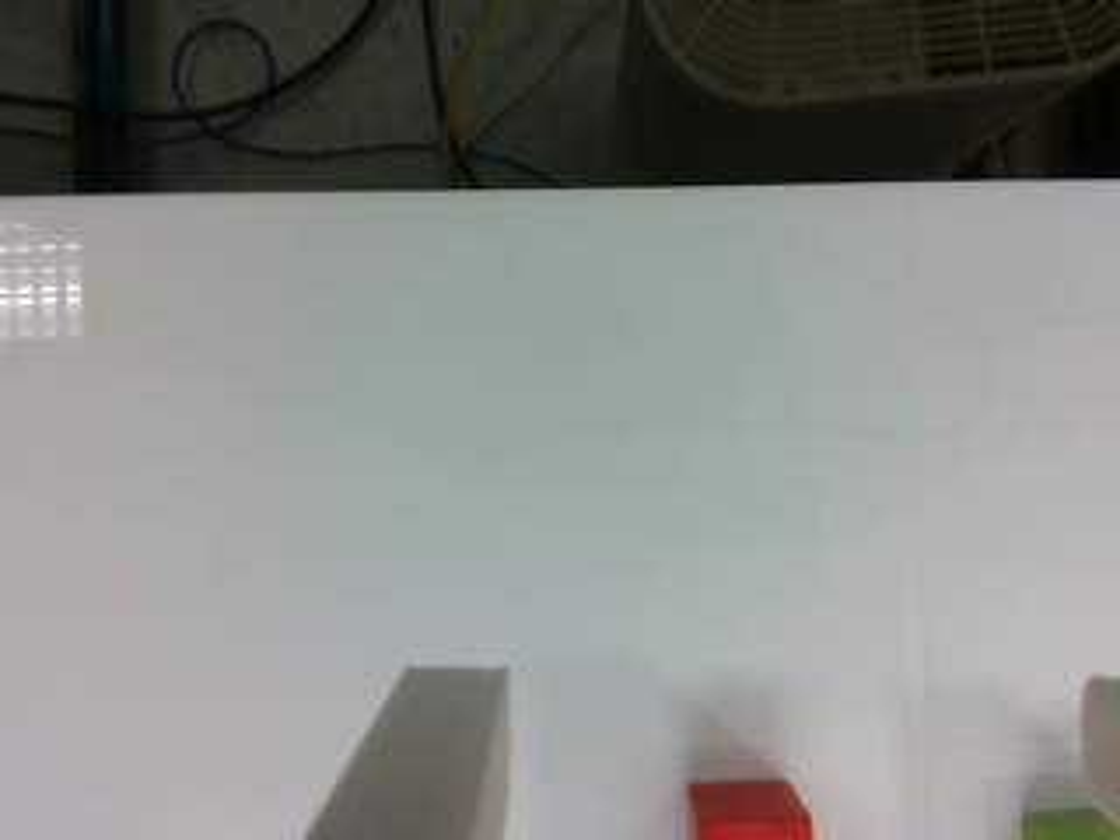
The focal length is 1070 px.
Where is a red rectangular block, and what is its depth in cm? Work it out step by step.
Location: (750, 810)
Edges: (691, 810), (806, 810)
Size in pixels = 806 − 691 = 115 px
Physical size ≈ 2.9 cm
Depth = focal length × physical size / size in pixels = 1070 × 2.9 / 115 = 27.0 cm
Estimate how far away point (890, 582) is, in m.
0.292
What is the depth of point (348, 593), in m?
0.292
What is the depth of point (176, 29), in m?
1.220
